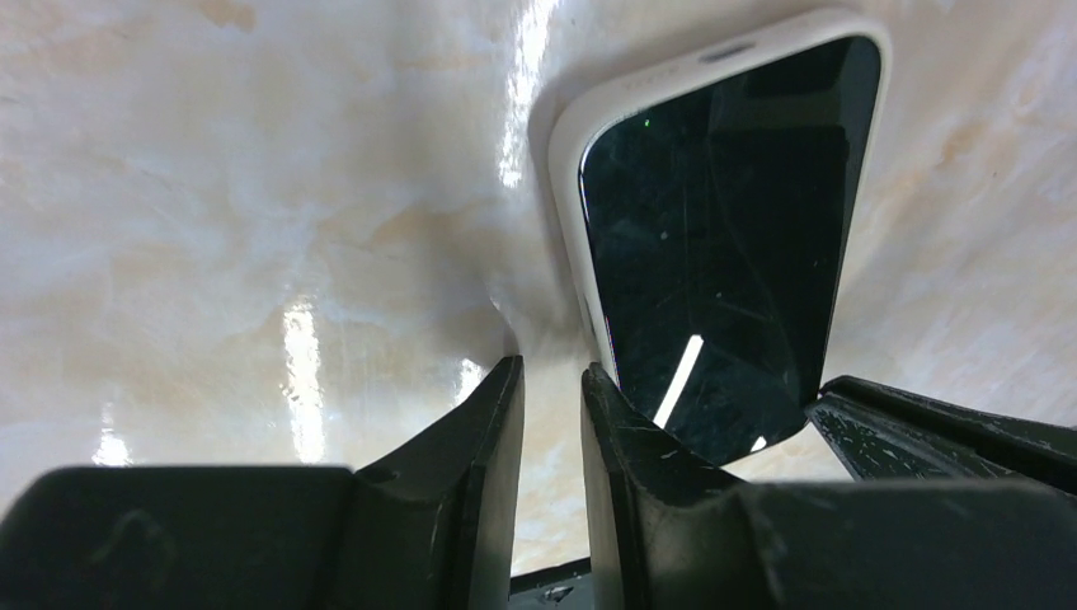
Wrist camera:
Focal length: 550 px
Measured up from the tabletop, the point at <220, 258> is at 0 cm.
